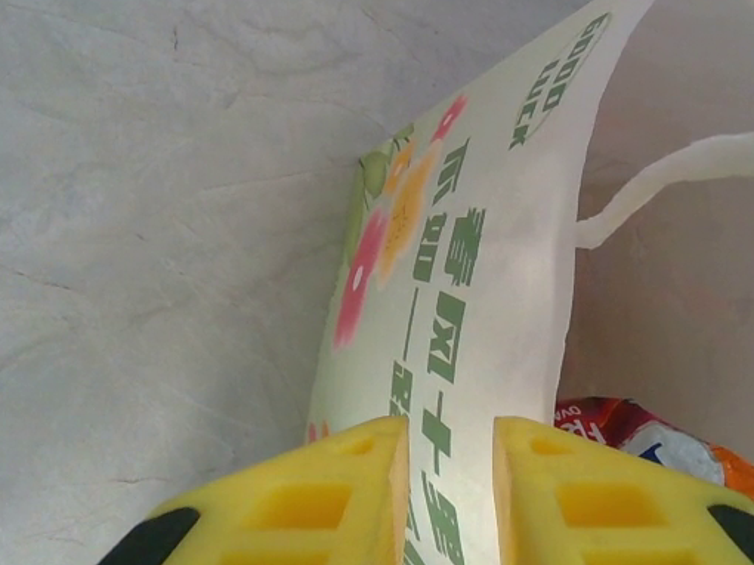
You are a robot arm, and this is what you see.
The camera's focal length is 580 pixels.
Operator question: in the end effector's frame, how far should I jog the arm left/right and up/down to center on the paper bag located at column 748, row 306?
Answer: 12.3 cm right, 6.1 cm down
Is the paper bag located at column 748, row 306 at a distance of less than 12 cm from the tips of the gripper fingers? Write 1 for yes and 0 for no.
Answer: 0
